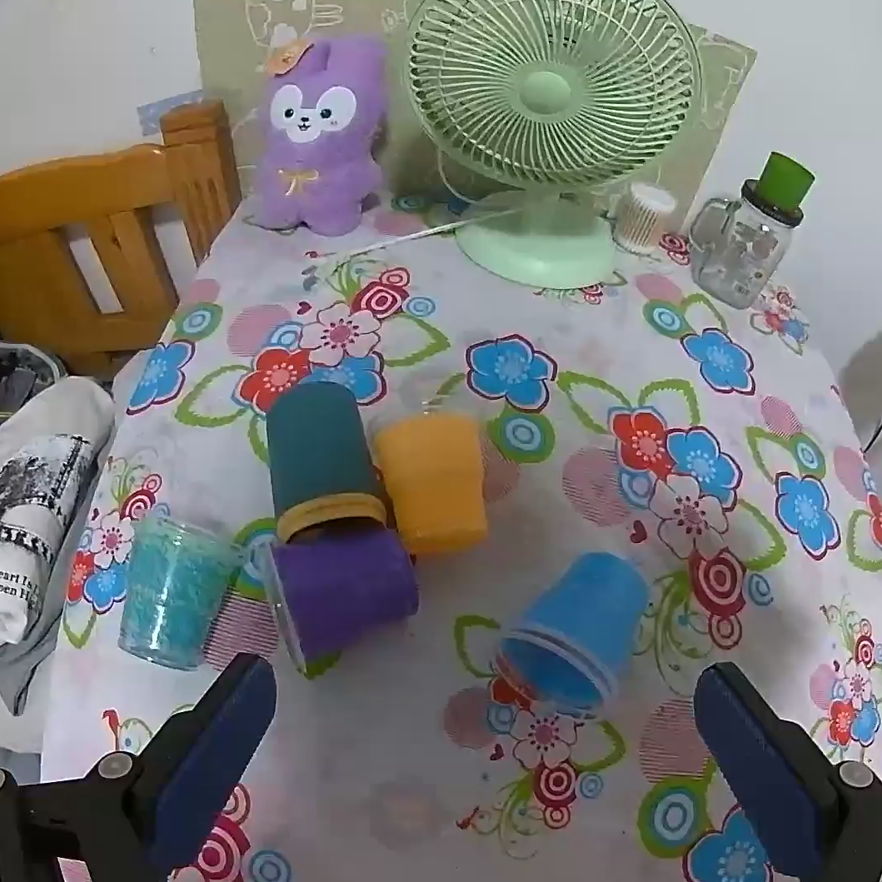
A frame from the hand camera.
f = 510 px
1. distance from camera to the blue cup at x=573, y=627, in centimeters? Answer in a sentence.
The distance from the camera to the blue cup at x=573, y=627 is 25.1 cm.
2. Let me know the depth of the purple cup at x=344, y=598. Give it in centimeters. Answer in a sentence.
From the viewpoint of this photo, the purple cup at x=344, y=598 is 25.3 cm away.
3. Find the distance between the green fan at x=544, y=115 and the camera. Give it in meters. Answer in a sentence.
The distance from the camera to the green fan at x=544, y=115 is 0.275 m.
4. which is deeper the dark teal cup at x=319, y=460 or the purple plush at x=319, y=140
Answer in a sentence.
Depth comparison of the dark teal cup at x=319, y=460 and the purple plush at x=319, y=140: the farther is the purple plush.
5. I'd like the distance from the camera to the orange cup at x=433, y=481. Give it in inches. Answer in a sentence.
Looking through the camera, the orange cup at x=433, y=481 is about 11.5 in away.
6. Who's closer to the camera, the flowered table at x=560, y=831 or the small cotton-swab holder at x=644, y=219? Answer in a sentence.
Of the small cotton-swab holder at x=644, y=219 and the flowered table at x=560, y=831, the one nearer the lens is the flowered table.
